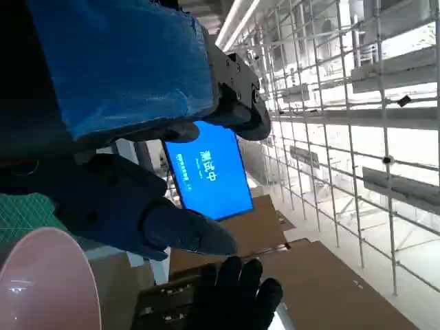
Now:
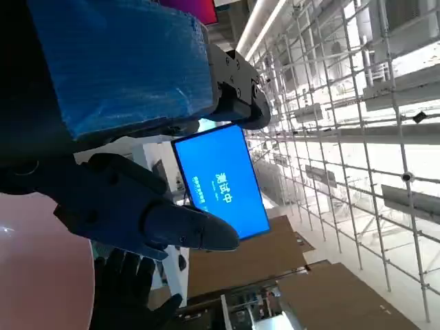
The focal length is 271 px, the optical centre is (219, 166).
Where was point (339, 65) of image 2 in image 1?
[328, 45]
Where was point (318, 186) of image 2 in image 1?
[301, 167]
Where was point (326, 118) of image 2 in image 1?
[312, 99]
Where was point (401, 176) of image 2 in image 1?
[382, 159]
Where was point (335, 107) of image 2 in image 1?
[322, 88]
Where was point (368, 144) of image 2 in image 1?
[352, 127]
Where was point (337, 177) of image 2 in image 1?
[320, 158]
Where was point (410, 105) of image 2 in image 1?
[396, 89]
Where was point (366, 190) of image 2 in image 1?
[347, 172]
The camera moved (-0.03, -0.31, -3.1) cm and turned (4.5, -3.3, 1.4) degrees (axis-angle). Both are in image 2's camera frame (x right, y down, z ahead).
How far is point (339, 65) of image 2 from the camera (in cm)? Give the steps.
In image 1: (328, 45)
Lens distortion: small
With the camera's turn undone = (328, 45) rotated by (-4.5, 3.3, -1.4) degrees = (340, 64)
Disparity in x = 340 - 339 = 1 px, too small to triangulate
Depth by eye ≈ 340.7 cm
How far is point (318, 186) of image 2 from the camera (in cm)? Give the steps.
In image 1: (301, 167)
Lens distortion: small
With the camera's turn undone = (301, 167) rotated by (-4.5, 3.3, -1.4) degrees = (319, 186)
Disparity in x = 319 - 318 = 1 px, too small to triangulate
Depth by eye ≈ 443.1 cm
